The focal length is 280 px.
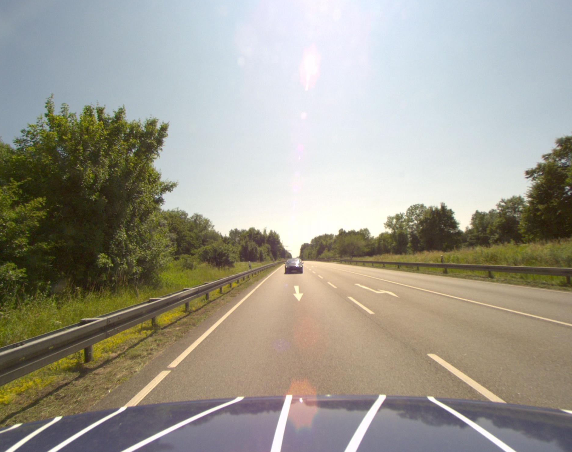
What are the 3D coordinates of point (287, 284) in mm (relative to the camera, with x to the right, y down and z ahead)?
(114, 3557, 16289)

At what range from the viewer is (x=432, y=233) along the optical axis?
4850cm

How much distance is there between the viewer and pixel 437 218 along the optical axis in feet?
157

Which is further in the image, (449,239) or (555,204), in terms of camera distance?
(449,239)

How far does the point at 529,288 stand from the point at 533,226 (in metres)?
19.4

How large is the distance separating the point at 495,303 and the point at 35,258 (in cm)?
1365

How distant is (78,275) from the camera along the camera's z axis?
8.45 meters

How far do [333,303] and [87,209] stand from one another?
338 inches

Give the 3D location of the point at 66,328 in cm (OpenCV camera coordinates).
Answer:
(-500, 235, 613)

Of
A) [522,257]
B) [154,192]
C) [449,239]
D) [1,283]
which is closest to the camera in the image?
[1,283]

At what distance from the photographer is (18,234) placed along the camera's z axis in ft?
22.0

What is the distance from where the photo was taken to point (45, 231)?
26.8 ft

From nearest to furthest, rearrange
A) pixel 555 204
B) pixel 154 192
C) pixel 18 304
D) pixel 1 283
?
pixel 1 283 < pixel 18 304 < pixel 154 192 < pixel 555 204

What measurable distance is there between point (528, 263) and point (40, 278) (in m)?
21.8

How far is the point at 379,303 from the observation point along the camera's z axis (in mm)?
8836

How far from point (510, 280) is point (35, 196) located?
62.5 feet

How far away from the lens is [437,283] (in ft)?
45.8

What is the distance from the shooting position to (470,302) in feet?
27.8

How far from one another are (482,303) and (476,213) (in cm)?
8000

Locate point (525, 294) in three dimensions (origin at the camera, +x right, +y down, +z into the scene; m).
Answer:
(8.78, 2.52, 9.78)

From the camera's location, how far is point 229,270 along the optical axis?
980 inches

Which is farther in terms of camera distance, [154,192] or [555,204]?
[555,204]

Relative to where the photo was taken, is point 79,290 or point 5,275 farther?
point 79,290
